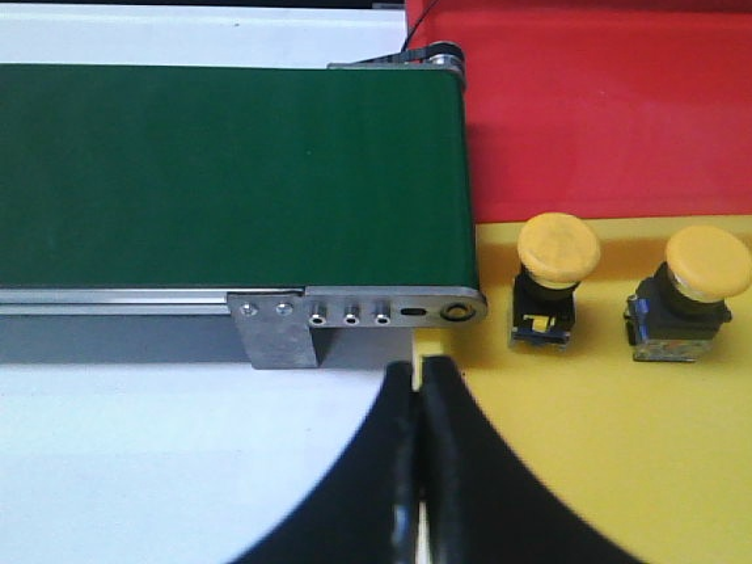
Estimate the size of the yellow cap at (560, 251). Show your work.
True size ≈ 3.6 cm
Edges: (537, 216), (579, 279)
Apparent size = √((579 - 537)² + (279 - 216)²) = 76 px
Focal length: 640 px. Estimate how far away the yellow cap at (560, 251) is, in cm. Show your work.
Distance from the camera = focal length × true size / apparent size = 640 × 3.6 / 76 = 30.3 cm
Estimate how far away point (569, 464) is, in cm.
30.3
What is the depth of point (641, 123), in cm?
44.8
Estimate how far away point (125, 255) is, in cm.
28.8
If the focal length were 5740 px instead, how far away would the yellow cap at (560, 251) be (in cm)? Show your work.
Distance from the camera = focal length × true size / apparent size = 5740 × 3.6 / 76 = 271.9 cm
